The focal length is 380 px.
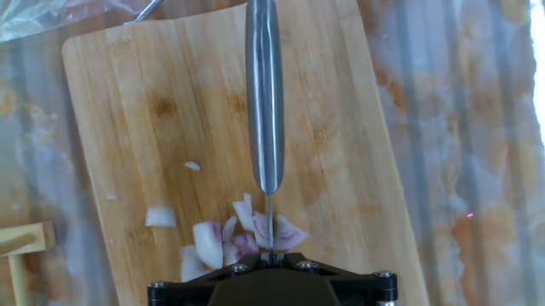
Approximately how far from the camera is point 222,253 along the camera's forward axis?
0.292 metres

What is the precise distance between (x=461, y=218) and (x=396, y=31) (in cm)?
16.5

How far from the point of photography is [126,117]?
0.991 ft

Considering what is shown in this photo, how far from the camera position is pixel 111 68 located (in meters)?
0.302

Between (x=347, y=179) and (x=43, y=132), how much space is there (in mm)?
251

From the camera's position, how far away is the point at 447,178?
1.055ft

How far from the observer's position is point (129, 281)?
0.994 ft

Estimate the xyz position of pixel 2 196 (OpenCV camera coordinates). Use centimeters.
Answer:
(-22.7, 3.2, 31.9)

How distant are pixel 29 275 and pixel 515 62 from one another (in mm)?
441

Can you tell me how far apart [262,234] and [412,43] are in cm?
19.8

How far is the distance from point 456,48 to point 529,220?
15.7 cm

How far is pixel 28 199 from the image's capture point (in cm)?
32.0

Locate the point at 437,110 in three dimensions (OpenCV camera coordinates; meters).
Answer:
(0.134, -0.040, 0.321)

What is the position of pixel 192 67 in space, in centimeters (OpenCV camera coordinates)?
(-6.6, -7.1, 30.2)

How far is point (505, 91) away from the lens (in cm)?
32.0

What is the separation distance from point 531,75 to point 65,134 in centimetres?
39.0

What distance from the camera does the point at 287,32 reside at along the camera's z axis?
302 millimetres

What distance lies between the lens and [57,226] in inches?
12.60
